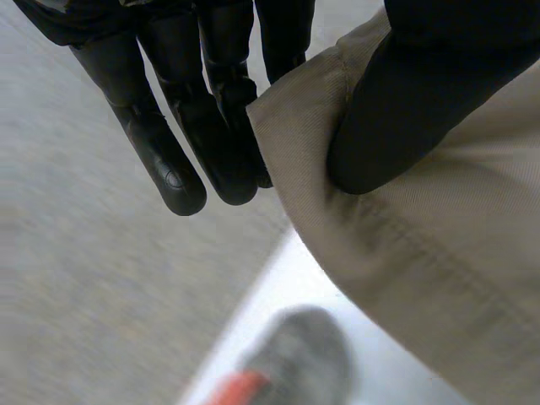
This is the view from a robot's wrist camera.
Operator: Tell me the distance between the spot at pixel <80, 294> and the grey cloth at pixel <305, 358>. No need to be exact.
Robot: It comes to 40 cm.
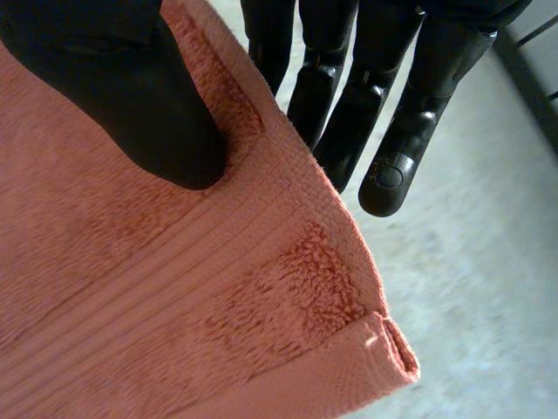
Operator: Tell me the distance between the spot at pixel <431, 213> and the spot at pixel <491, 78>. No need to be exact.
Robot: It comes to 62 cm.
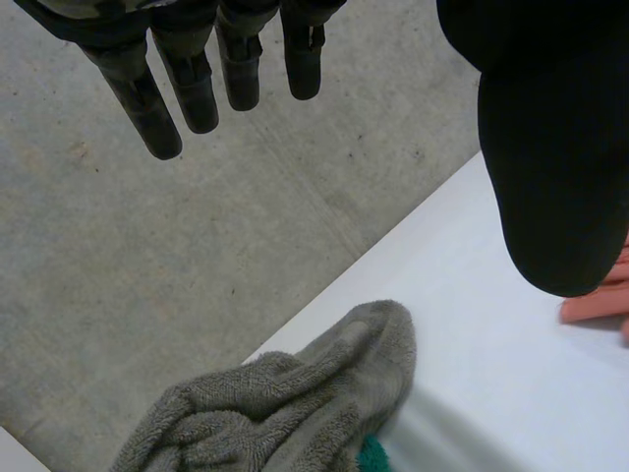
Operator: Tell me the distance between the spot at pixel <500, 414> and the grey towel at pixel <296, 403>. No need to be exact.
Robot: It comes to 14 cm.
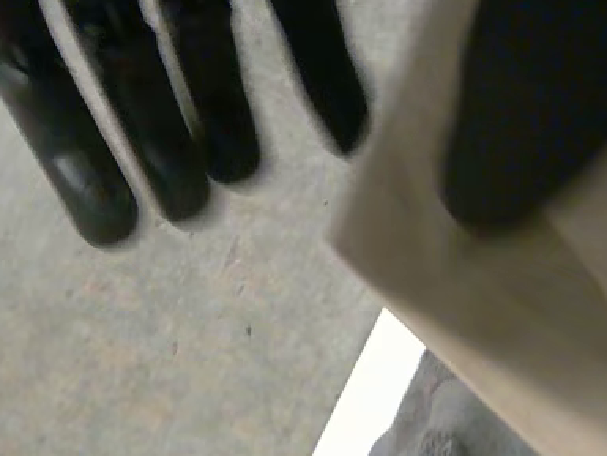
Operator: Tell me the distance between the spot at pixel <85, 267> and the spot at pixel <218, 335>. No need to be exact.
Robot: It comes to 13 cm.
